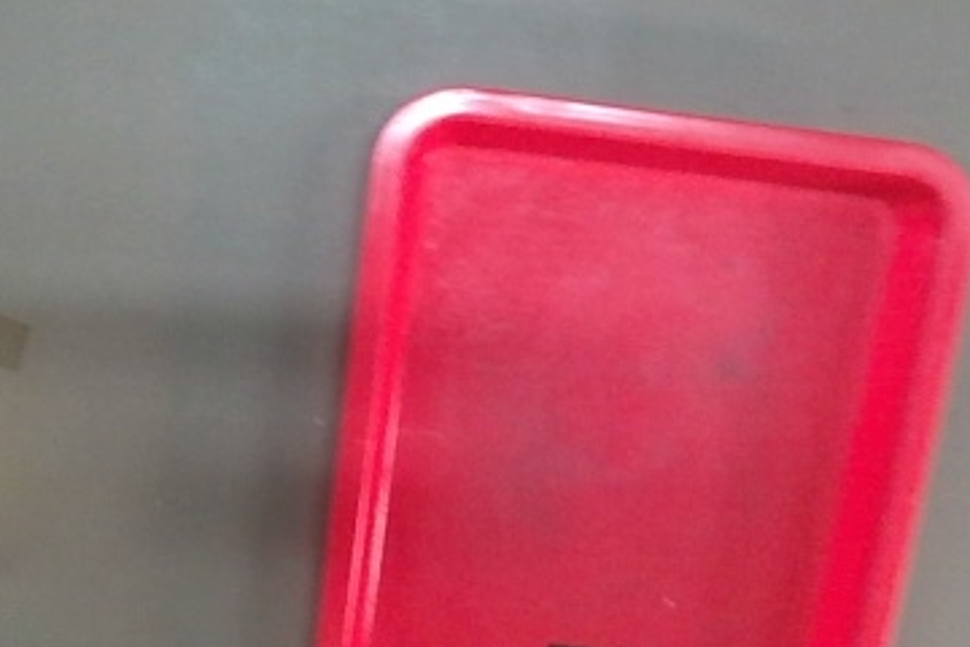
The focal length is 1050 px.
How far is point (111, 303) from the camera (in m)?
0.481
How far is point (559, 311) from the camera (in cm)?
48.0
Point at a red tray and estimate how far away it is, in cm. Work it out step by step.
Location: (653, 341)
Endpoints: (342, 434), (920, 505)
Size in the image = sqrt((920 - 342)^2 + (505 - 434)^2) = 582 px
Real size ≈ 26.4 cm
Distance = focal length * real size / size in the image = 1050 * 26.4 / 582 = 47.6 cm
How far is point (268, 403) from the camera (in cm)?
48.9
